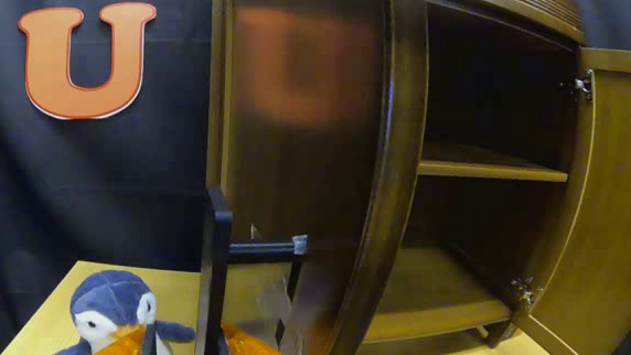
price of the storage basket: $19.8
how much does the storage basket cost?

$19.8

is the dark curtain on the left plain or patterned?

it looks plain

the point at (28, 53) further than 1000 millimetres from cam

no

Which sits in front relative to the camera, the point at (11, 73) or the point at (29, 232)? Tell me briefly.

The point at (11, 73) is nearer the lens.

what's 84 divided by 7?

12

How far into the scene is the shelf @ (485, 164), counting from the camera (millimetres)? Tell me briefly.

I'd say 427 millimetres.

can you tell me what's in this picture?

a plush penguin sits on a light surface beside a brown cabinet with one door open and empty shelves, with an orange letter u on the dark backdrop behind.

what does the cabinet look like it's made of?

wood, by the look of it

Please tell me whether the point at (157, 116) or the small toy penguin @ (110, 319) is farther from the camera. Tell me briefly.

The point at (157, 116) is further away.

